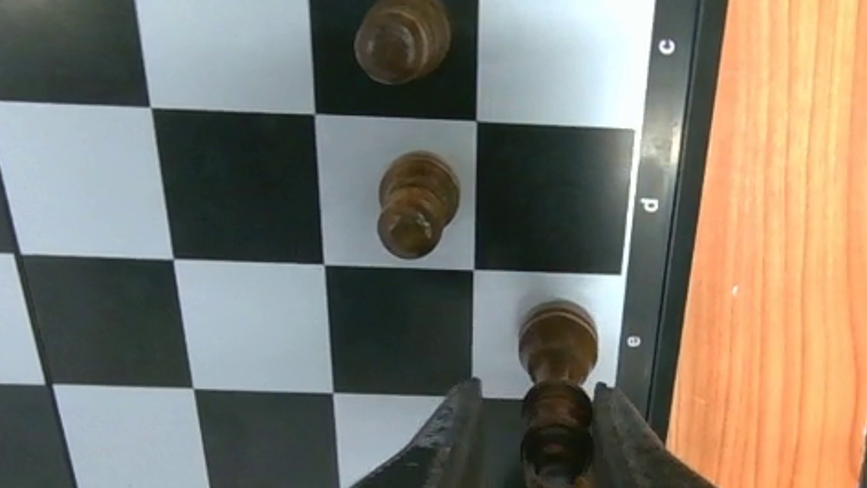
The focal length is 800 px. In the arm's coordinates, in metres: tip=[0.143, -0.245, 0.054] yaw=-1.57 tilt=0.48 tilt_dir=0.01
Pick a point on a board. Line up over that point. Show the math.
Board: at (101, 338)
Spot straight below the gripper: (538, 401)
Error right in the picture ≈ -0.097 m
Error up in the picture ≈ -0.001 m
Picture right, in the arm's axes = (cos(yaw), sin(yaw)) = (cos(-1.57), sin(-1.57)) = (0.001, -1.000)
Picture up, in the arm's axes = (-sin(yaw), cos(yaw)) = (1.000, 0.001)
Move = error right × picture right + error up × picture up = -0.097 × (0.001, -1.000) + (-0.001) × (1.000, 0.001) = (-0.001, 0.097) m
New position = tip + move = (0.143, -0.245) + (-0.001, 0.097) = (0.142, -0.148) m
Distance to move = √((-0.001)² + 0.097²) = 0.097 m
Lined up before the move (within 0.02 m)? 0.097 ≥ 0.02, so no
